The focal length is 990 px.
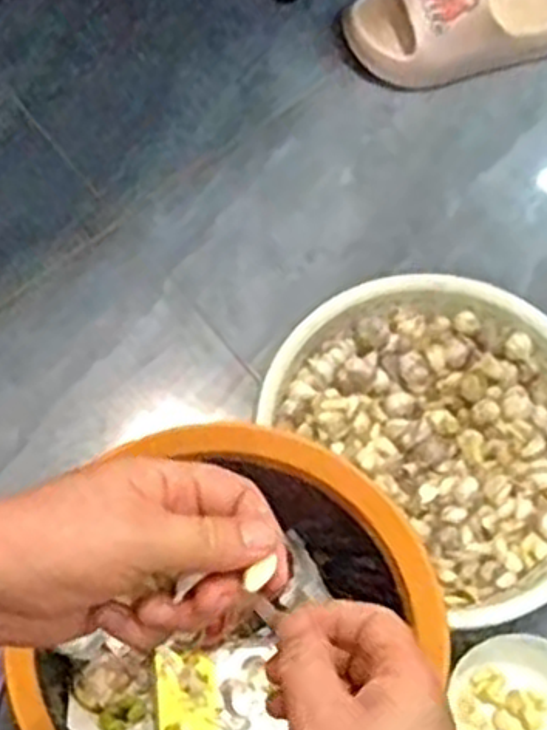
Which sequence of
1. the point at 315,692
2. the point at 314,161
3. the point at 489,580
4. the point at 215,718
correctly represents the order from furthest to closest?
1. the point at 314,161
2. the point at 489,580
3. the point at 215,718
4. the point at 315,692

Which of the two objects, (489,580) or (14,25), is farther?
(14,25)

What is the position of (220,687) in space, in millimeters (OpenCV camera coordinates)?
(-35, 219, 654)

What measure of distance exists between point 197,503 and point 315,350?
48.1 centimetres

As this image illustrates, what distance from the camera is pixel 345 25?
1.077 m

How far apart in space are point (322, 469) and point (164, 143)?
513mm

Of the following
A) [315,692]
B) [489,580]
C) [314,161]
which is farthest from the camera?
[314,161]

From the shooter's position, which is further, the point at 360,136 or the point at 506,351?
the point at 360,136

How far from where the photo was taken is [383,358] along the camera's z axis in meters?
0.876

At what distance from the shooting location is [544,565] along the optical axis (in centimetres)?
83.3

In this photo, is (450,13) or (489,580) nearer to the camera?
(489,580)

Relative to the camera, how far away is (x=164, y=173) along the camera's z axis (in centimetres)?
100.3

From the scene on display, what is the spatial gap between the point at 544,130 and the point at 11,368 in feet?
1.914

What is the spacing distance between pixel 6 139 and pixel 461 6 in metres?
0.456

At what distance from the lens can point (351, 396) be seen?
0.867m

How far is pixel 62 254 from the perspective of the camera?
96.2 centimetres

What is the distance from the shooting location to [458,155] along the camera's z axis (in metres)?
1.052

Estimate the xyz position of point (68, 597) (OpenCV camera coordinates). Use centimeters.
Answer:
(-7.5, 8.6, 35.4)

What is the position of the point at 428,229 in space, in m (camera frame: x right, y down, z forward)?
(0.146, -0.126, 1.013)

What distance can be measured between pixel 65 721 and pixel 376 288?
1.479 ft

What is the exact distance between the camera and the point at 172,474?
15.32 inches

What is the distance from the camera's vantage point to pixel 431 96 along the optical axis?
1.076 m

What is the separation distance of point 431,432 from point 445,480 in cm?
4.5
